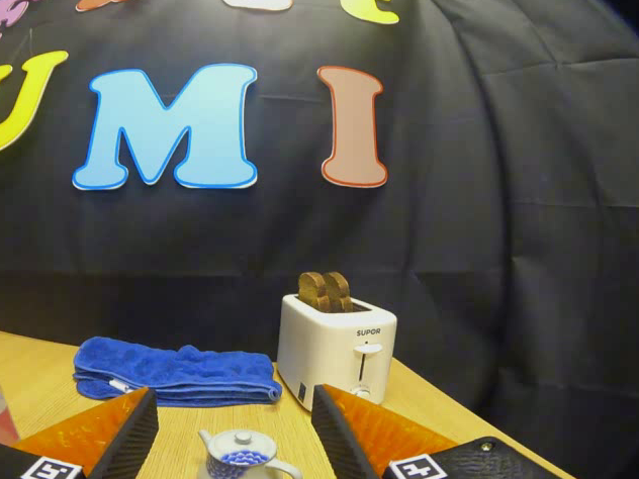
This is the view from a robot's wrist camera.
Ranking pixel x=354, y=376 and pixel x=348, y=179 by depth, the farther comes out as pixel x=348, y=179.
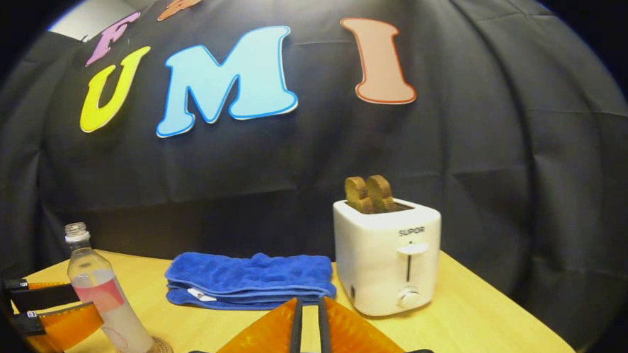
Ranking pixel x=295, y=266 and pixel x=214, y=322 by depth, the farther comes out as pixel x=295, y=266.
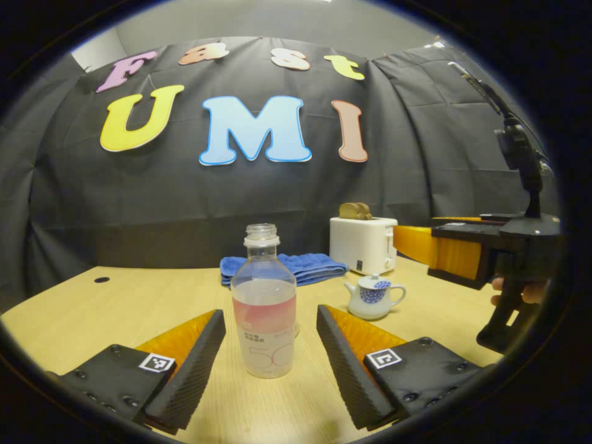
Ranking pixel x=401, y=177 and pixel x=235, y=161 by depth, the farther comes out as pixel x=401, y=177.
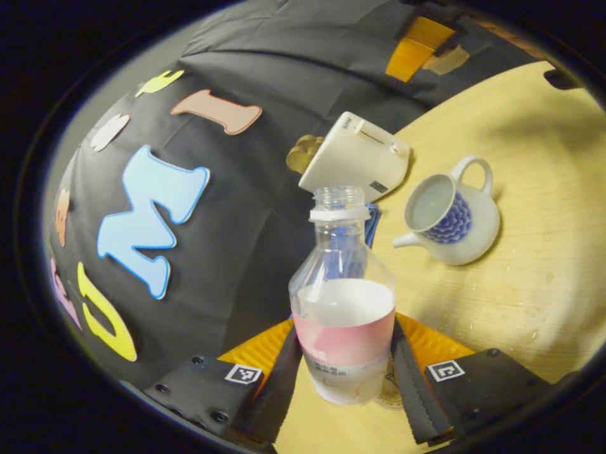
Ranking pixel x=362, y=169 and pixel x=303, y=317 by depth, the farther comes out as pixel x=362, y=169.
